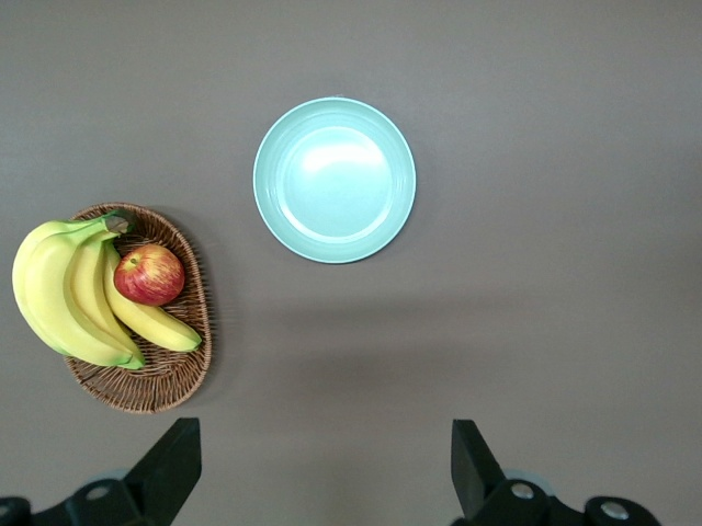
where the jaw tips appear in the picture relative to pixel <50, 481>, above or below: above
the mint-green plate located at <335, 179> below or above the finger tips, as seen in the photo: above
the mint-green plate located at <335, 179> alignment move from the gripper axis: left 0.015m, up 0.140m
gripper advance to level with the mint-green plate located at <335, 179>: 0.381m
